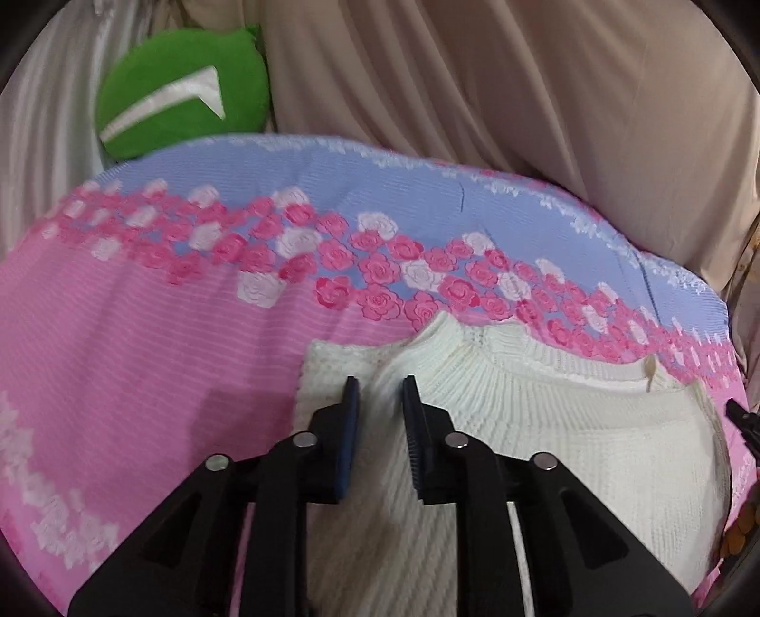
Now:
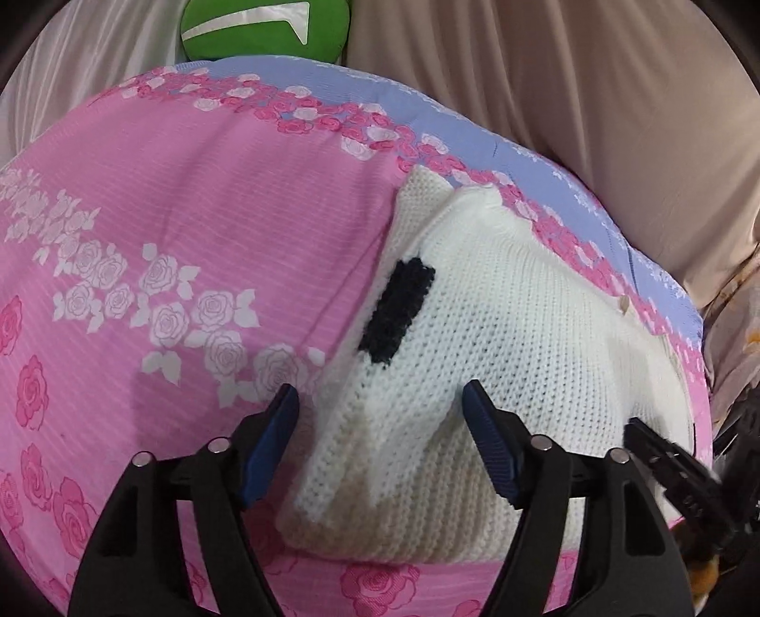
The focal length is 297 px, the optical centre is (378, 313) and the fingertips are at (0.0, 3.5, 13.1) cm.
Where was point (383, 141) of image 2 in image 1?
[298, 258]
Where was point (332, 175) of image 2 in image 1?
[223, 360]
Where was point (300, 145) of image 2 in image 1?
[189, 306]
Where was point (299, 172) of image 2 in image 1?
[185, 365]
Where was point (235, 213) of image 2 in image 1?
[126, 457]
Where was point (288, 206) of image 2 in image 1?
[171, 446]
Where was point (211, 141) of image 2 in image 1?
[101, 321]
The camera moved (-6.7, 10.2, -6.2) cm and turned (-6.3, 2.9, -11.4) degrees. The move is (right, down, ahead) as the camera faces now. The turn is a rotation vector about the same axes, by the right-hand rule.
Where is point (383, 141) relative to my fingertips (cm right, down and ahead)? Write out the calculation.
In image 1: (298, 258)
Lens distortion: large, but it has little effect on this depth
Corrected for the turn = (298, 258) rotated by (6.3, -2.9, 11.4) degrees = (295, 205)
Shift in x = 295 - 383 = -88 px
Pixels from centre = 295 - 378 = -83 px
Depth = (focal length * move right - pixels from centre * move ahead) / shift = (297 * (-6.7) - (-83) * (-6.2)) / (-88) = (-1989.9 - 514.6) / (-88) = -2504.5 / (-88) = 28.5 cm
Right of the camera ~ 0.6 cm
Down from the camera ~ -18.9 cm
From the fingertips = (right, down, depth) - fingertips = (0.6, -18.9, 28.5) - (0.0, 3.5, 13.1) = (0.6, -22.4, 15.4) cm
If I closed now, would that point be between the fingertips? no
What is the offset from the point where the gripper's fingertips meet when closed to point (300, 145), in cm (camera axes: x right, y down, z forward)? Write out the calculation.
In image 1: (189, 306)
Lens distortion: too large to triangulate
Estimated depth ~ 23.3 cm
Right of the camera ~ -7.1 cm
Down from the camera ~ -15.4 cm
From the fingertips = (right, down, depth) - fingertips = (-7.1, -15.4, 23.3) - (0.0, 3.5, 13.1) = (-7.1, -18.9, 10.2) cm
If I closed now, would that point be between the fingertips? no
